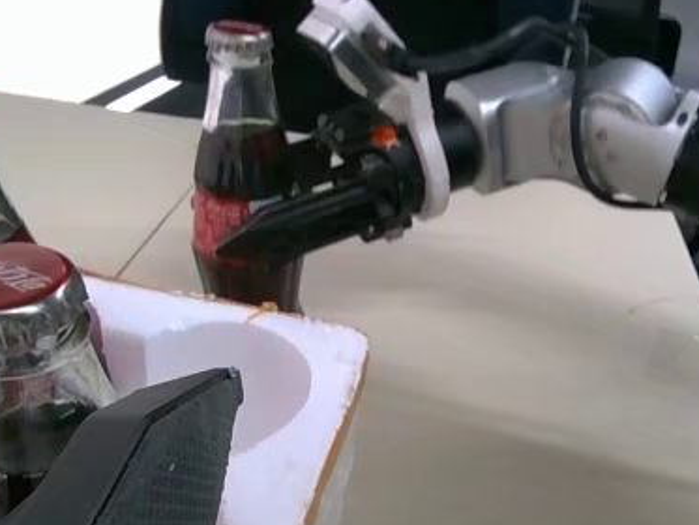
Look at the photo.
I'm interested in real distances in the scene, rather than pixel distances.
Find the distance between pixel (0,449) and pixel (643,501).
29.1 cm.
How far is pixel (6,317) from me, looking through this camera?
14.7 cm.
What distance separates pixel (441,310) from the camera?
47.2 cm.
distance camera pixel (643,501)
33.8 cm.
How much distance separates the camera from pixel (0,449)?
16.1 cm.
How far does the camera sit from pixel (295,240)?
36.2 cm.
